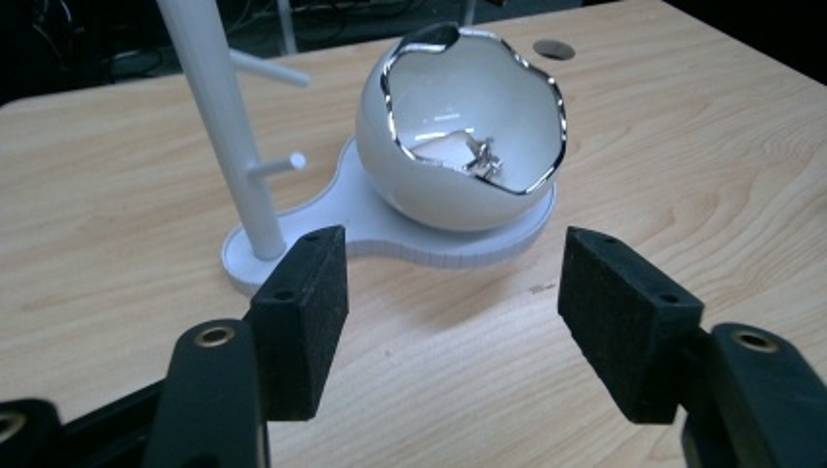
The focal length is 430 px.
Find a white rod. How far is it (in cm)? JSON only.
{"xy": [188, 26], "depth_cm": 15.8}
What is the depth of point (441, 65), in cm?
28.7
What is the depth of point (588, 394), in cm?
23.8
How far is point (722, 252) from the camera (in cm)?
31.0
